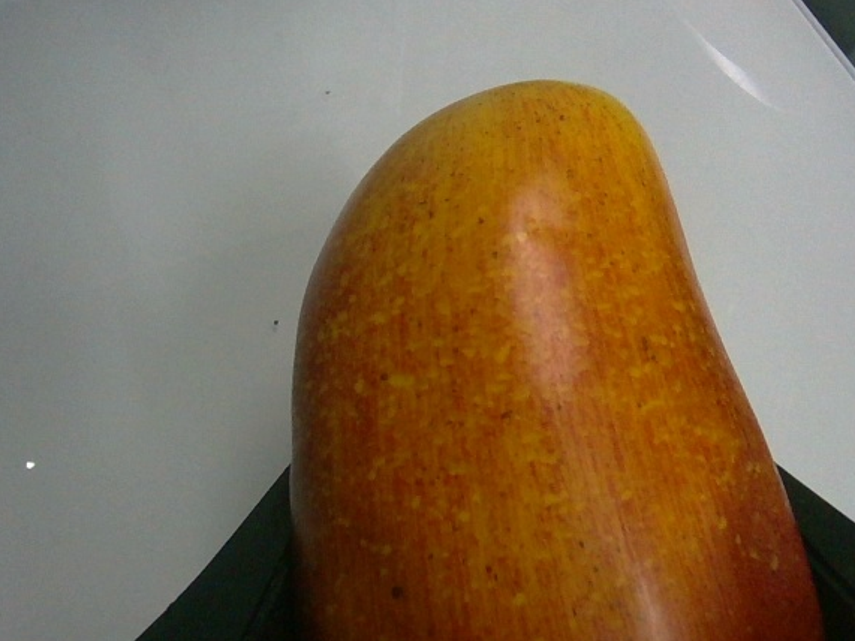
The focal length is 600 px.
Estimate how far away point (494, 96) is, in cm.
7.5
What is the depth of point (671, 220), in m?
0.076
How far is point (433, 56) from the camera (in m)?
0.188
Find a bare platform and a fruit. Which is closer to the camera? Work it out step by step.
Bare platform: pixel (140, 240), depth ~ 15.4 cm
Fruit: pixel (535, 406), depth ~ 5.7 cm
Depths: 5.7 < 15.4
Closer: fruit
